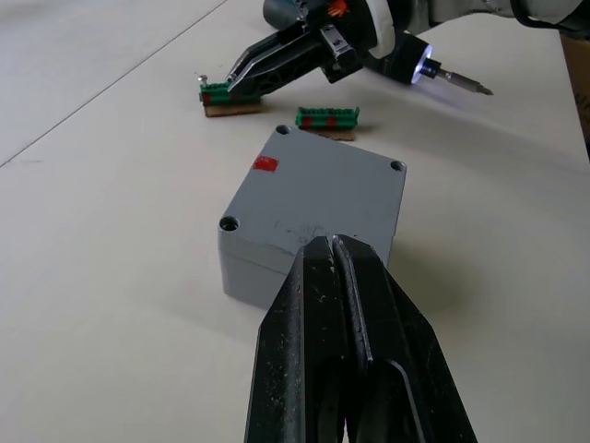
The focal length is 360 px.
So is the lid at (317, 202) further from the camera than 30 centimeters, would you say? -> no
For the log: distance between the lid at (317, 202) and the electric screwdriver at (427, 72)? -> roughly 23.3 centimeters
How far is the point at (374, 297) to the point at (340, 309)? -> roughly 0.7 centimeters
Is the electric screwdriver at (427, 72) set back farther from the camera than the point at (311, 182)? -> yes
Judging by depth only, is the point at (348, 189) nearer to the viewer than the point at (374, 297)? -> no
